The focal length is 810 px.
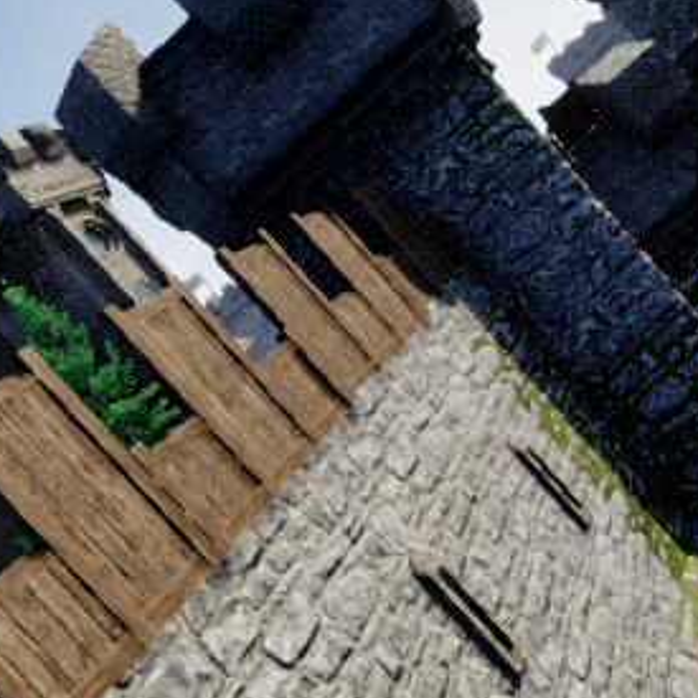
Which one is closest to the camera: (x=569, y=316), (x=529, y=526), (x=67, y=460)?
(x=67, y=460)

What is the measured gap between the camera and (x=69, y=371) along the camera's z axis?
30.7 metres

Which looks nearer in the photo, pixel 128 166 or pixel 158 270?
pixel 128 166

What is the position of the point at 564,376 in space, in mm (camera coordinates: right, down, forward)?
(3671, 515, 14025)

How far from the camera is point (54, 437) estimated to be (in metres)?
5.89

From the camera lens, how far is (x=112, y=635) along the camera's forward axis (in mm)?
5244

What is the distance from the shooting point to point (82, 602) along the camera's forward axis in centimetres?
524

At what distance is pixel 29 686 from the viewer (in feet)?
15.3

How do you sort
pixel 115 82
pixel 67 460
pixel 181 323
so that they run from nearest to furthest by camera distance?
pixel 67 460 < pixel 181 323 < pixel 115 82

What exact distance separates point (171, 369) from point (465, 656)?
3.89 m

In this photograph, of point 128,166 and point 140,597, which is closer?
point 140,597

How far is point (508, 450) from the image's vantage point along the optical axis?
10.9 meters

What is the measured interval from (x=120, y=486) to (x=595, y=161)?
15.7 m

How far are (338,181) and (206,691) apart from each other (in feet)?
32.9

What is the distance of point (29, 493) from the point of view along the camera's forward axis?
545cm

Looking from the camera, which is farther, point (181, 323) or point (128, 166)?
point (128, 166)

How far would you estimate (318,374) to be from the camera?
8.76m

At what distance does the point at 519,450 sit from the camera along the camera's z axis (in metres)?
11.0

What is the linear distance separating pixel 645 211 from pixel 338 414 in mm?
12974

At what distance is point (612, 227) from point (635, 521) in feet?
16.5

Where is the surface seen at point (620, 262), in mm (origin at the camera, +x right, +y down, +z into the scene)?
(4632, -1441, 14180)

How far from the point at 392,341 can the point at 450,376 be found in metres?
1.13

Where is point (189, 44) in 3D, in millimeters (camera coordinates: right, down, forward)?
(-2624, -4907, 13420)
